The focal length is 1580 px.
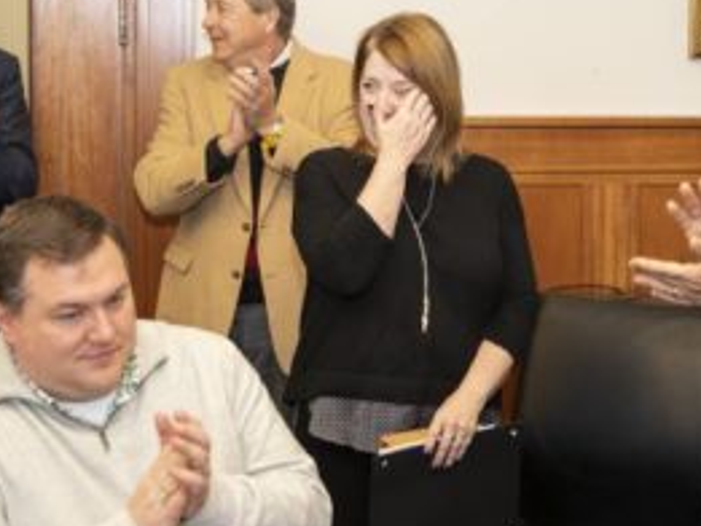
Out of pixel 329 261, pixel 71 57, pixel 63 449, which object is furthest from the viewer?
pixel 71 57

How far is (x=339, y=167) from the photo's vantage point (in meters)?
3.00

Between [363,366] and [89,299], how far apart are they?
88cm

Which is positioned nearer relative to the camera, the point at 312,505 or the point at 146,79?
the point at 312,505

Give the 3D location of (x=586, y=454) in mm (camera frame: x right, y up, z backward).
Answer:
(507, -412, -3409)

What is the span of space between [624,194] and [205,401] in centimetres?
241

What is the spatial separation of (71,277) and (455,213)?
1.06 meters

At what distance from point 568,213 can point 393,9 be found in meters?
0.74

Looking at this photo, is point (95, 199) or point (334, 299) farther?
point (95, 199)

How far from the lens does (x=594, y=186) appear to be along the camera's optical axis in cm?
439

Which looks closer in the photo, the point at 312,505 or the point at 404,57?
the point at 312,505

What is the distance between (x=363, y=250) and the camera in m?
2.83

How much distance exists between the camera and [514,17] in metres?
4.35

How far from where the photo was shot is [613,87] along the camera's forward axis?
4.41 metres

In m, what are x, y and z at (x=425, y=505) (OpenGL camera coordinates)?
(0.13, -0.42, -2.77)

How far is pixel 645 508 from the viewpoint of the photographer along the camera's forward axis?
11.0 ft

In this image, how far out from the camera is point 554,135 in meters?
4.36

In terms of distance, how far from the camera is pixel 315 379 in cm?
289

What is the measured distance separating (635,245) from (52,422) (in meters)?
2.60

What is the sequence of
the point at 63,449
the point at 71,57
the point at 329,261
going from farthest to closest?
the point at 71,57
the point at 329,261
the point at 63,449

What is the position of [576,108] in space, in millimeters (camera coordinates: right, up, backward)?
(626, 429, -4393)

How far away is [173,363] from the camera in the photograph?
88.0 inches

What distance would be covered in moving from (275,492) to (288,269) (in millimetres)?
1566
